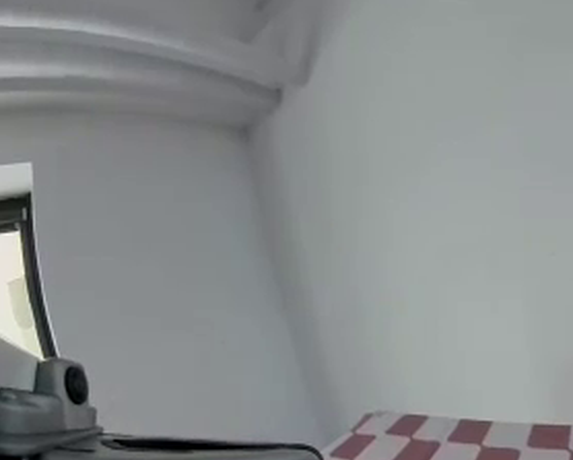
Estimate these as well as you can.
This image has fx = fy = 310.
Q1. How far is point [446, 273] from where the picture was taken, in meters?
A1. The estimated depth of point [446, 273] from the camera is 0.96 m.

Q2. How far are point [530, 357] and point [304, 326] from each other, in meters?
A2. The distance separating point [530, 357] and point [304, 326] is roughly 1.07 m.

Q3. For this image, determine the depth of point [353, 79]. Use meters.
A3. The distance from the camera to point [353, 79] is 1.26 m.

Q4. How far does point [367, 172] lie from the point of view of this shot, in meters?
A4. Point [367, 172] appears at a camera distance of 1.21 m.

